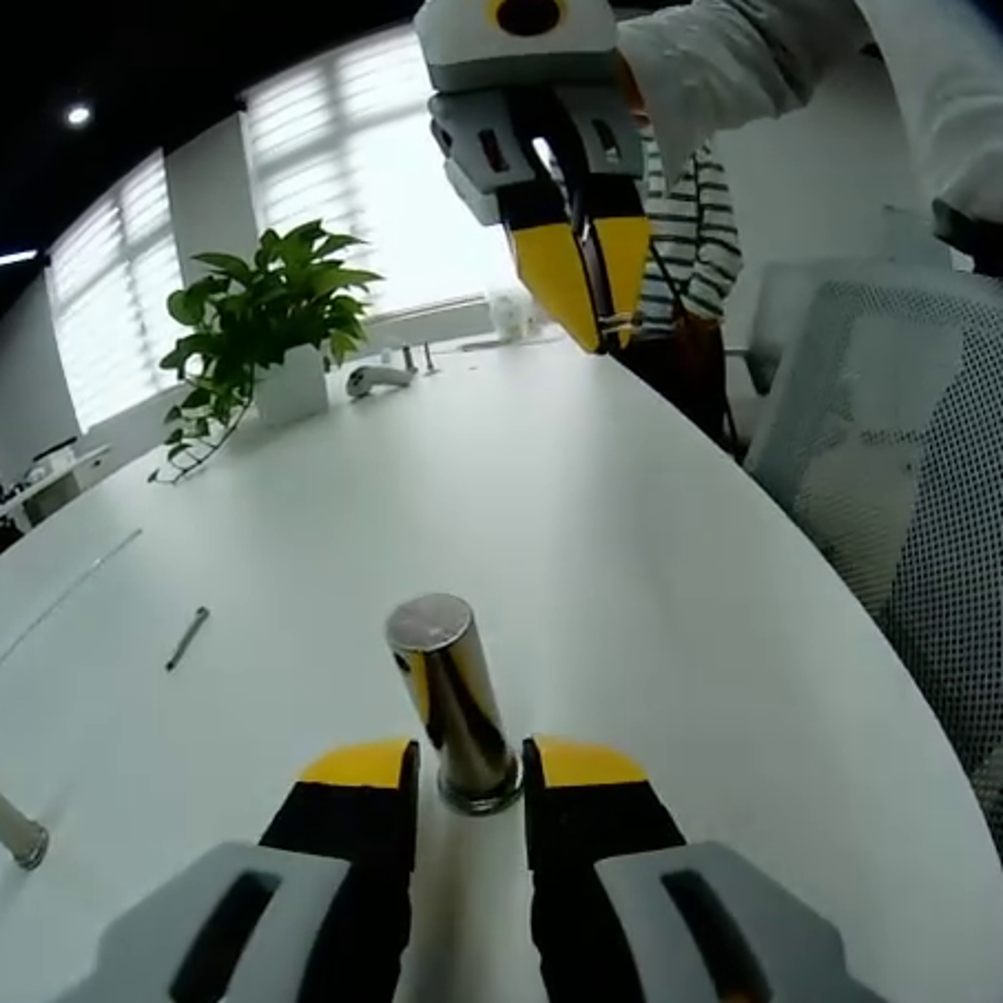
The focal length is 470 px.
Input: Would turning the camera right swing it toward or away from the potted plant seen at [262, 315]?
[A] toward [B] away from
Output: B
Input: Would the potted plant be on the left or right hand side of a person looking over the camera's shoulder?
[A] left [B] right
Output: A
